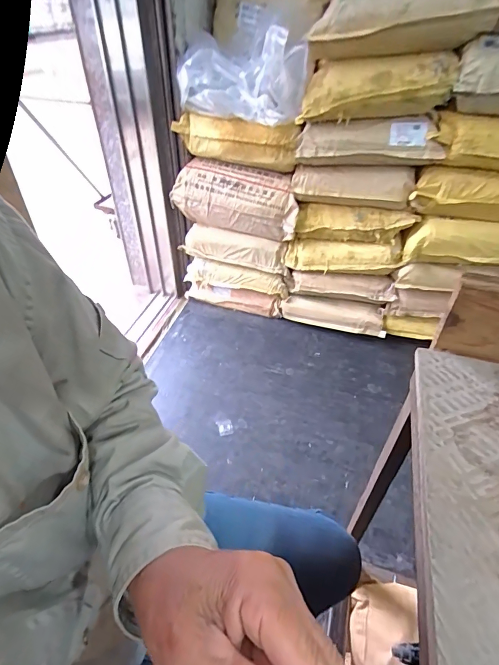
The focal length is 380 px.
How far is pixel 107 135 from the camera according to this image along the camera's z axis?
131.4cm

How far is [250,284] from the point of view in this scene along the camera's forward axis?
1511mm

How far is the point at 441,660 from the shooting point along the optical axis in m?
0.243

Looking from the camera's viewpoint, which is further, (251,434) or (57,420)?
(251,434)

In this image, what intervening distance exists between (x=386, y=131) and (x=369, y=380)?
805 millimetres

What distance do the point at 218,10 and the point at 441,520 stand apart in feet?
4.993

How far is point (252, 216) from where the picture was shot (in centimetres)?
134.7

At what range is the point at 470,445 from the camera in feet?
1.158

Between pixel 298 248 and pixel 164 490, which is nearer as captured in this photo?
pixel 164 490

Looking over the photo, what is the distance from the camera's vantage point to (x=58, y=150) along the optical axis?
71.77 inches

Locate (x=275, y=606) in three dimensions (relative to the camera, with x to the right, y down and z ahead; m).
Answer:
(0.011, 0.118, 0.164)

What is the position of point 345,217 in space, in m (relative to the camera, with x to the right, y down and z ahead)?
(0.330, -0.396, 1.311)

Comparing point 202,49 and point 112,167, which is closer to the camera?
point 202,49

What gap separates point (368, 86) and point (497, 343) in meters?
0.953

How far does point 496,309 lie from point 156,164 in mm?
1232

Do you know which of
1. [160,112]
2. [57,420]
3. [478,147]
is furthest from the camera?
[160,112]

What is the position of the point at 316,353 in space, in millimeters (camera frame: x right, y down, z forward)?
(258, 81, 1472)

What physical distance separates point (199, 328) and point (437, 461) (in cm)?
130.7

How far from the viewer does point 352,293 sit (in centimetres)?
144.0

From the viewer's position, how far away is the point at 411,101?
1073 mm

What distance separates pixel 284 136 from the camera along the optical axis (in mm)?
1142

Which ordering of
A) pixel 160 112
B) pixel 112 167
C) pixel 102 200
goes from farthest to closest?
pixel 102 200
pixel 112 167
pixel 160 112

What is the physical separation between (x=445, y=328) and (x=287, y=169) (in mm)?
1012
